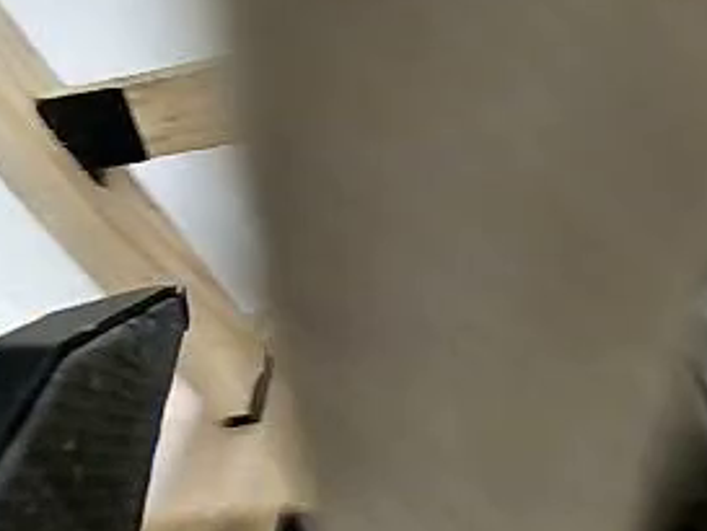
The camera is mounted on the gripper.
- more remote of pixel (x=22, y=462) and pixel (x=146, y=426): pixel (x=146, y=426)
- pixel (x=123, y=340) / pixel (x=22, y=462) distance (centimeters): 2
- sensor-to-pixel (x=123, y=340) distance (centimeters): 8
